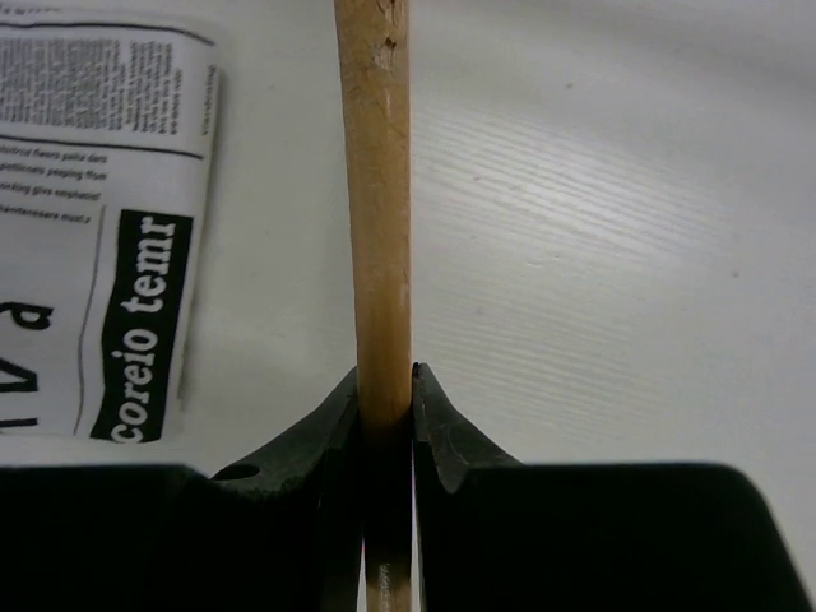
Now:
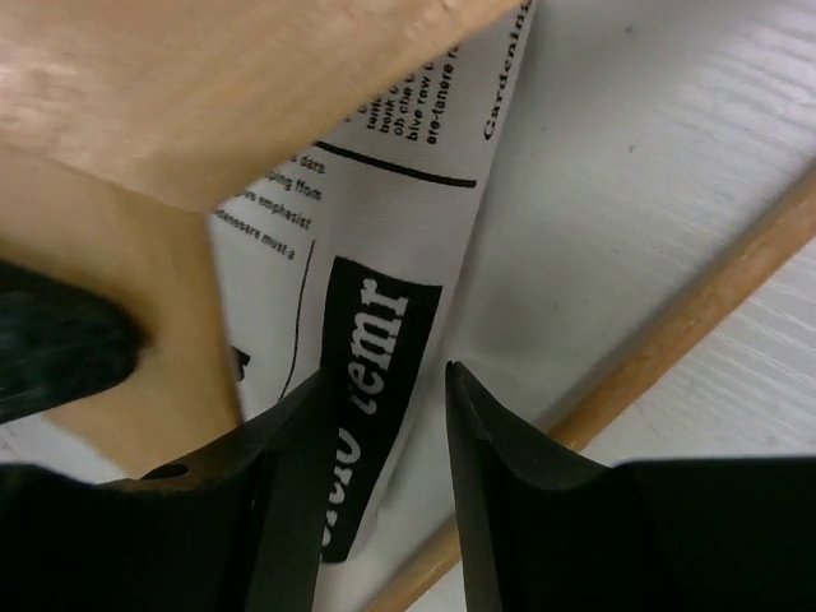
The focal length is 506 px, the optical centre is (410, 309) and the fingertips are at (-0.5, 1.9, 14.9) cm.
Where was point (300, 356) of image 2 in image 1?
[100, 281]
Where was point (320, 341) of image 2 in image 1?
[114, 268]
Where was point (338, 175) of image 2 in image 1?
[117, 161]
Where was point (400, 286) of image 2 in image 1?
[168, 218]
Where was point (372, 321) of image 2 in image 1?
[151, 243]
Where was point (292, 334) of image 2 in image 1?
[91, 268]
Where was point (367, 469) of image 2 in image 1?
[164, 347]
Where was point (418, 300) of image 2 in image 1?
[180, 224]
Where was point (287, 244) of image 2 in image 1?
[83, 214]
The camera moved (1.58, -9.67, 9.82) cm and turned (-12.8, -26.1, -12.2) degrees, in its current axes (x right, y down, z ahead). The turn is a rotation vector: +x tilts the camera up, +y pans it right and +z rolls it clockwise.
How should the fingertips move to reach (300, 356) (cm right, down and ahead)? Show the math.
Same point in image 1: (100, 281)
Lens distortion: small
With the camera's turn undone = (100, 281) rotated by (12.8, 26.1, 12.2) degrees = (377, 140)
Disparity in y = 140 - 356 = -216 px
Pixels from centre = 140 - 309 = -169 px
Depth = (focal length * move down - pixels from centre * move ahead) / disparity = (506 * (-9.67) - (-169) * 9.82) / (-216) = (-4893.02 - (-1659.58)) / (-216) = -3233.44 / (-216) = 15.0 cm
Right of the camera = (x - centre x) * depth / focal length = (300 - 410) * 15.0 / 506 = -3.3 cm
Down from the camera = (y - centre y) * depth / focal length = (356 - 309) * 15.0 / 506 = 1.4 cm
From the fingertips = (right, down, depth) - fingertips = (-3.3, 1.4, 15.0) - (-0.5, 1.9, 14.9) = (-2.8, -0.5, 0.1) cm
Between the fingers? maybe
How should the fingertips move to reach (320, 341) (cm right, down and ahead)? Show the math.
Same point in image 1: (114, 268)
Lens distortion: small
With the camera's turn undone = (114, 268) rotated by (12.8, 26.1, 12.2) degrees = (389, 129)
Disparity in y = 129 - 341 = -212 px
Pixels from centre = 129 - 309 = -180 px
Depth = (focal length * move down - pixels from centre * move ahead) / disparity = (506 * (-9.67) - (-180) * 9.82) / (-212) = (-4893.02 - (-1767.6)) / (-212) = -3125.42 / (-212) = 14.7 cm
Right of the camera = (x - centre x) * depth / focal length = (320 - 410) * 14.7 / 506 = -2.6 cm
Down from the camera = (y - centre y) * depth / focal length = (341 - 309) * 14.7 / 506 = 0.9 cm
From the fingertips = (right, down, depth) - fingertips = (-2.6, 0.9, 14.7) - (-0.5, 1.9, 14.9) = (-2.1, -1.0, -0.2) cm
Between the fingers? maybe
